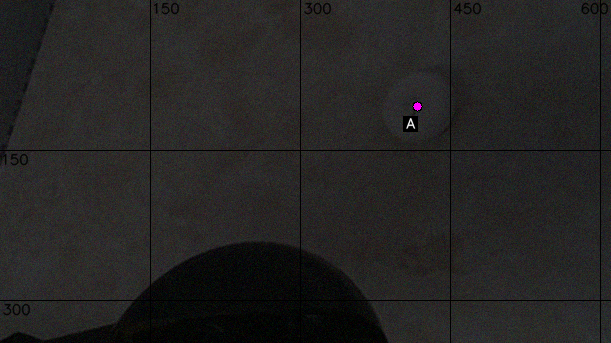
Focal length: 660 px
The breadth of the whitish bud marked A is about 4.9 cm.
